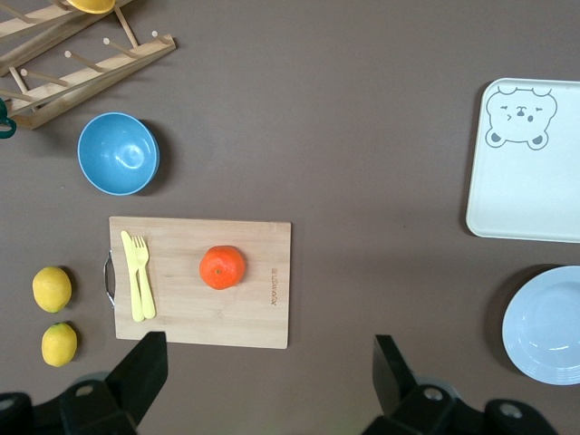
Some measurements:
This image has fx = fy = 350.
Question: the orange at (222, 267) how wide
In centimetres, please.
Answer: 7.9

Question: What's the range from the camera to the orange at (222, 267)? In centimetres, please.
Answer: 57.5

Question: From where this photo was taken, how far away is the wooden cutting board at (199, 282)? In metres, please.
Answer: 0.642

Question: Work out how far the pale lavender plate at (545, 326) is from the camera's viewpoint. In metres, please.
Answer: 0.630

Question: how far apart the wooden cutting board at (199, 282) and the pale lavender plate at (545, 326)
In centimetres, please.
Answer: 63.2

